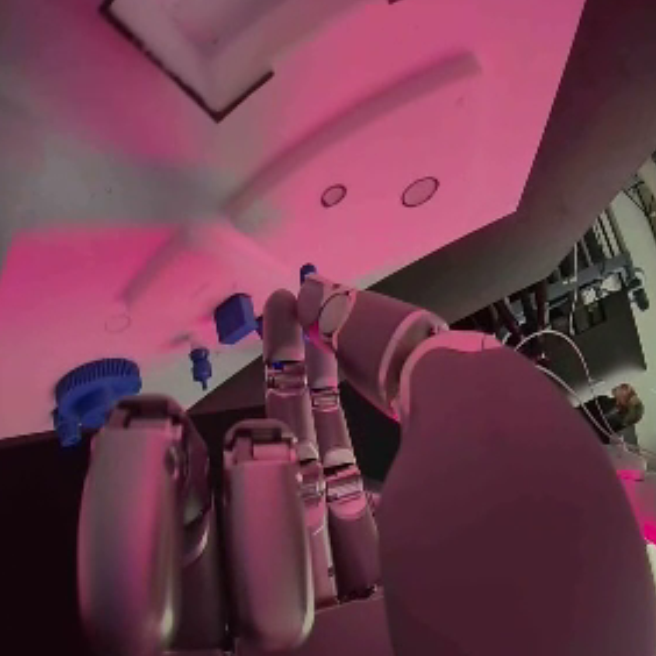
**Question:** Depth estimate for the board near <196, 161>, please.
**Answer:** 10.6 cm, roughly.

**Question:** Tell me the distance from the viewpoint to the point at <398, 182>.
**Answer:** It's roughly 14.9 cm from the lens.

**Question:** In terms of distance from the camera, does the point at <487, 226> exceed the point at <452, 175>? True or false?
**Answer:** True

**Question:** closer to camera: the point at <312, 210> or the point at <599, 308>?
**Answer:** Should be the point at <312, 210>.

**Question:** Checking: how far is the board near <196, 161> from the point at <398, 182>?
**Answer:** It comes to 9.2 cm.

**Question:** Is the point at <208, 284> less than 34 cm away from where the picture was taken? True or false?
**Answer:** True

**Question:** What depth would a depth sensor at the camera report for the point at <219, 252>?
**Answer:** The depth is 15.0 cm.

